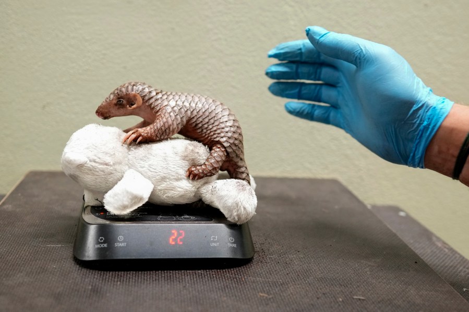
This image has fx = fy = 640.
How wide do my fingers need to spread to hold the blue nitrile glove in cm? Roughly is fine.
~9cm
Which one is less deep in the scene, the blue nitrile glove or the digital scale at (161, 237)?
The digital scale
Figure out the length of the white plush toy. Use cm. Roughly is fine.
~17cm
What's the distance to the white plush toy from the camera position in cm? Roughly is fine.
~54cm
